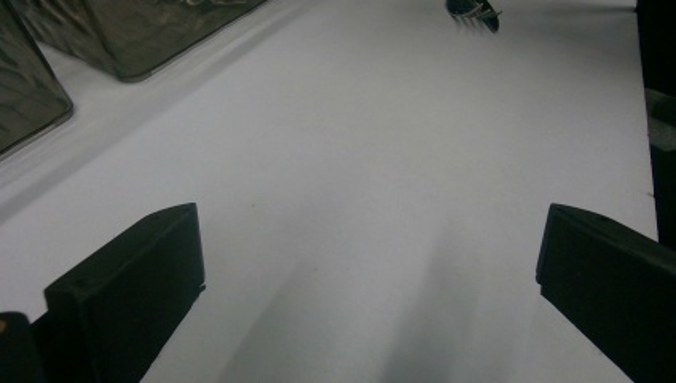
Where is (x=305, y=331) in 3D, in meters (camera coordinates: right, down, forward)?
(-0.011, 0.047, 0.117)

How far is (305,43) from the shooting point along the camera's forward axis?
229mm

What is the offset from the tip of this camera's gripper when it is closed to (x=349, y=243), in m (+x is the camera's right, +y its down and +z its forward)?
(-0.005, 0.013, 0.026)

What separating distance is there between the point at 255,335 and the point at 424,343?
5.7 centimetres

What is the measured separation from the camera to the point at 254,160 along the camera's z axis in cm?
16.2

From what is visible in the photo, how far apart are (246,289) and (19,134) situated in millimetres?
129

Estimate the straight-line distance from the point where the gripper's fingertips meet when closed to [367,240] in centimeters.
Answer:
3.1

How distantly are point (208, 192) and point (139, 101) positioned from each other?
75 mm

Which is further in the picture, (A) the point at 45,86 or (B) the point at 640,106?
(B) the point at 640,106

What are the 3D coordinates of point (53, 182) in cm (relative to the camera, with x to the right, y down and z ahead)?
(-12.1, -0.4, 14.6)

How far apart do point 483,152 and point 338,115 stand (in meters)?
0.078

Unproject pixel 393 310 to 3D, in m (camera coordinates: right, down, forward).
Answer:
(0.020, 0.043, 0.124)

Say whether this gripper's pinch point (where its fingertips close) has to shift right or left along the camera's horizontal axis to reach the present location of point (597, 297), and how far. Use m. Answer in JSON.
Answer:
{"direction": "right", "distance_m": 0.040}

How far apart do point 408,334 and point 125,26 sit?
193 mm

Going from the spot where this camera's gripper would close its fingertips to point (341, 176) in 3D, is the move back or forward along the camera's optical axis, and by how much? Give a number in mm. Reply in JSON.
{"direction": "forward", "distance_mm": 47}

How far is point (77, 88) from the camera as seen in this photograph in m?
0.184

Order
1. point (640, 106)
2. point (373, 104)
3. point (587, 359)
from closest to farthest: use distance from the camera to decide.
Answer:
point (587, 359) → point (373, 104) → point (640, 106)

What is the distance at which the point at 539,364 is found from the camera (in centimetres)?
11.7

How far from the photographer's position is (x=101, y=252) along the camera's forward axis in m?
0.068

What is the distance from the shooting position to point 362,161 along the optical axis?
0.550 feet

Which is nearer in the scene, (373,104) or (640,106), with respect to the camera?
(373,104)

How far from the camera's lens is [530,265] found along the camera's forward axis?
0.140 metres

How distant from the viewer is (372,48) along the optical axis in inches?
9.14

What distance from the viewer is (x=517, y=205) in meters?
0.159

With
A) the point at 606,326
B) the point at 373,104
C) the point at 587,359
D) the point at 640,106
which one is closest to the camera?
the point at 606,326

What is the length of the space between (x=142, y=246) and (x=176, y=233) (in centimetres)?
1.0
